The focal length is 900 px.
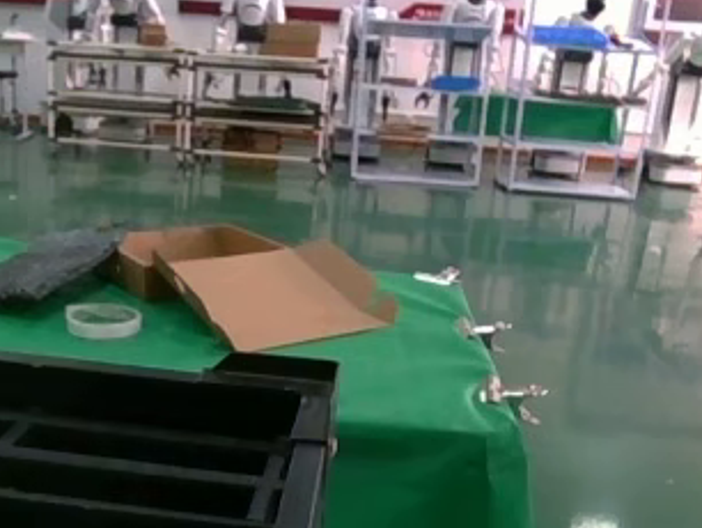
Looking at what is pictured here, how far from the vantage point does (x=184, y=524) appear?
0.376 m

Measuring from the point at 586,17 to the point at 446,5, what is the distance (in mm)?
1025

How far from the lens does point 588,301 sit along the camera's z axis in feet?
14.030

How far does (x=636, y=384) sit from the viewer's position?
3.333 metres

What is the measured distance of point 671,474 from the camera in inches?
105.11

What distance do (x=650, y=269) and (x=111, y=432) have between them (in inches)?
186.71

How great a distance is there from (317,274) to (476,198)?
5.007 meters

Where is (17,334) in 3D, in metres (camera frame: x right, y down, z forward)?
(-0.393, 0.082, 1.023)

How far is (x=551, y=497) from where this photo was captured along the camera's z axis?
2.440 metres

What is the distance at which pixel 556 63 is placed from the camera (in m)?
6.292

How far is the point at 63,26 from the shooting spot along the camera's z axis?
6.867m

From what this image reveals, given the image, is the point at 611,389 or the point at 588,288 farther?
the point at 588,288

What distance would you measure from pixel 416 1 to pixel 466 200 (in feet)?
6.120

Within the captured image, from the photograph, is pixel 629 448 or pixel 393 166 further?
pixel 393 166

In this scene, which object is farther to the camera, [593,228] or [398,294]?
[593,228]

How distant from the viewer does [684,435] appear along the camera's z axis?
2.934m

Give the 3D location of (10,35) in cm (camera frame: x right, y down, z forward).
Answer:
(-257.9, -173.0, 670.1)

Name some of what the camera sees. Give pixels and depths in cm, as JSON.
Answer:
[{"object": "flattened carton", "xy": [260, 288], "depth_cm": 118.7}, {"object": "dark mat", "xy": [30, 269], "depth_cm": 118.9}, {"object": "tape roll", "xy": [102, 320], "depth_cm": 108.3}]
